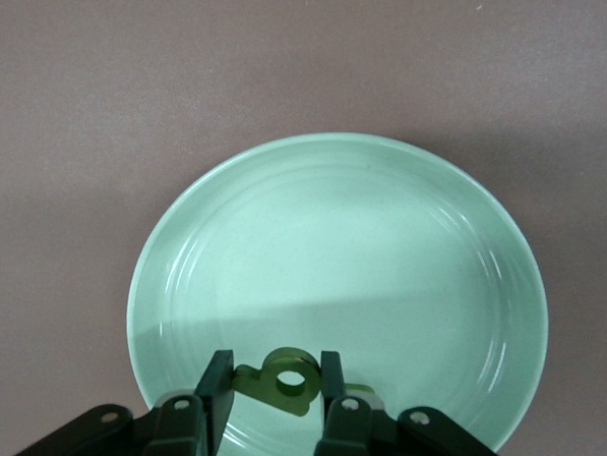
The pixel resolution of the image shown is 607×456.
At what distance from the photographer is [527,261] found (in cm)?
17.3

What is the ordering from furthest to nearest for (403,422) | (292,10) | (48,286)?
(48,286) > (292,10) > (403,422)

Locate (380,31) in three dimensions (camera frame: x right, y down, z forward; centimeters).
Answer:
(3.6, -9.1, 18.4)

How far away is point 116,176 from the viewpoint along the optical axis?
20.1cm

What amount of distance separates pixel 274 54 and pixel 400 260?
117 millimetres

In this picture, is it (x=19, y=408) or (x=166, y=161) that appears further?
(x=19, y=408)

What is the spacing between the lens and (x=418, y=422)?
4.15 inches

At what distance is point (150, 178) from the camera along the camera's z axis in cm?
20.1

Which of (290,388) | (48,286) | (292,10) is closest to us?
(290,388)

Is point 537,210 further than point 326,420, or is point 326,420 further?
point 537,210

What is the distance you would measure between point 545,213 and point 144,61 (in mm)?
211

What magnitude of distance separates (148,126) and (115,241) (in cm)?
6.3

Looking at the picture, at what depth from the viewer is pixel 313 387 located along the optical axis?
14.9cm

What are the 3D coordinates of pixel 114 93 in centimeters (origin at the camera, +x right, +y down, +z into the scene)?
(-9.3, -6.6, 19.3)

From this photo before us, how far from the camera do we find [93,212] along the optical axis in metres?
0.206

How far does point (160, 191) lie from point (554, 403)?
0.247m

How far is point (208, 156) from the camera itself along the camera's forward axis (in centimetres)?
19.8

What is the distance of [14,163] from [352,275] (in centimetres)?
18.4

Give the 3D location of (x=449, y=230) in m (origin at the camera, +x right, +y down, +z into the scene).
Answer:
(0.072, 0.001, 0.193)

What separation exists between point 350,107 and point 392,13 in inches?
1.77

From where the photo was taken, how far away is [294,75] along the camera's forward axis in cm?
18.9

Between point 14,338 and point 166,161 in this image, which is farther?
point 14,338

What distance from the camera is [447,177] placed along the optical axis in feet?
0.560
